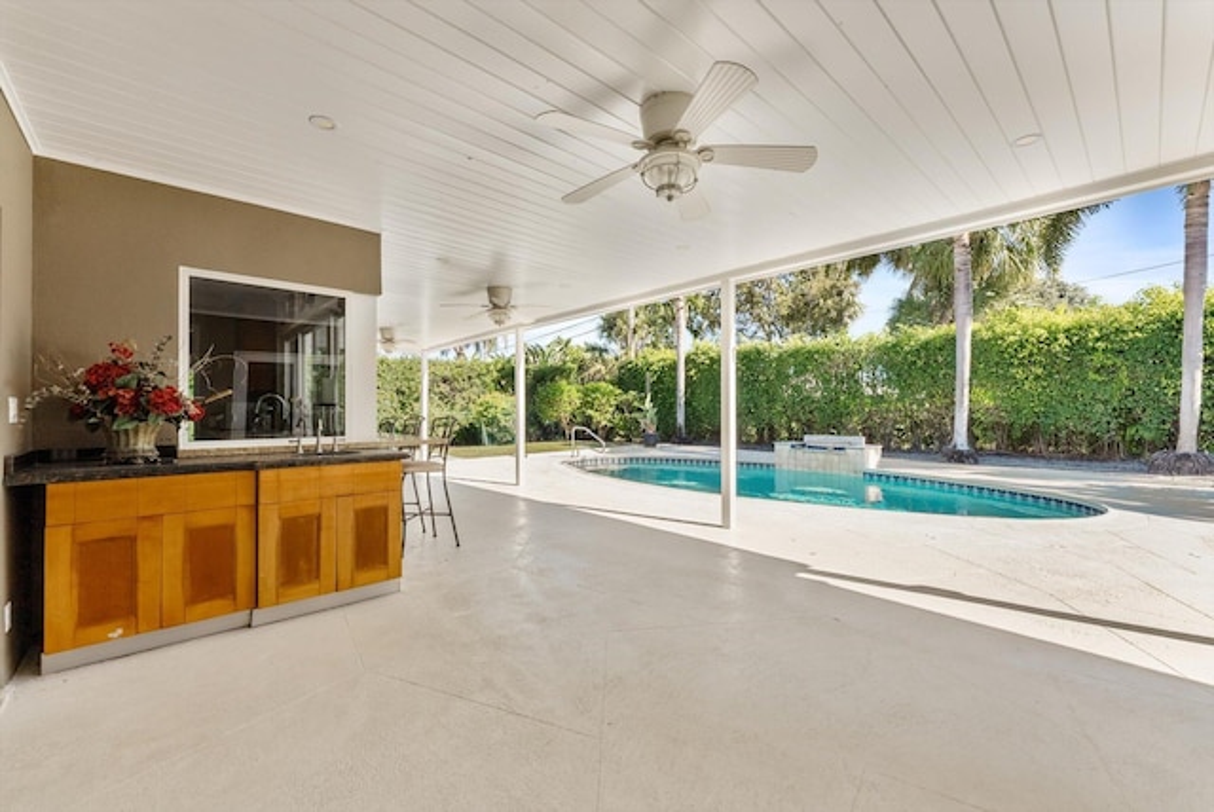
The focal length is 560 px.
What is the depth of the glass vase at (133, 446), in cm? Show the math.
Edges: (106, 443), (157, 443)
Physical span ≈ 26.0 cm
Apparent span = 157 - 106 = 51 px
Depth = focal length · physical span / apparent span = 560 · 26.0 / 51 = 285.5 cm
